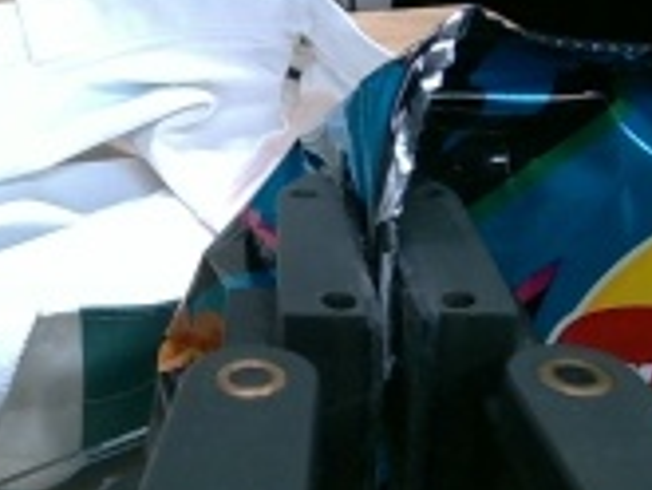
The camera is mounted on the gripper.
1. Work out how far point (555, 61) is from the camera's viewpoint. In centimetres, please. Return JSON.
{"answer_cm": 11.6}
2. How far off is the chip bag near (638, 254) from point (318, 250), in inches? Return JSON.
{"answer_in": 2.1}
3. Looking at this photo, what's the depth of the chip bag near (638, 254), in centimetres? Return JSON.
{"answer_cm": 12.4}
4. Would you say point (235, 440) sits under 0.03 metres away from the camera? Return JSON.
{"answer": false}
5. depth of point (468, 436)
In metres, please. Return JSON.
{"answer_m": 0.084}
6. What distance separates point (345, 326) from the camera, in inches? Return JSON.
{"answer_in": 3.2}
